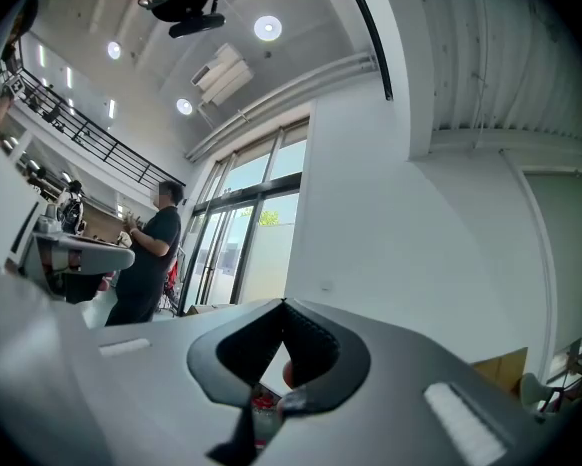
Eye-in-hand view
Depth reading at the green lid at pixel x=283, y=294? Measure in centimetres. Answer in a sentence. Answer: I don't see any green lid in this image.
The white wall at pixel x=412, y=261 closer than 200cm to the lens? Answer: yes
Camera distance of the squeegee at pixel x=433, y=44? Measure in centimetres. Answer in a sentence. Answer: I can't see the squeegee here.
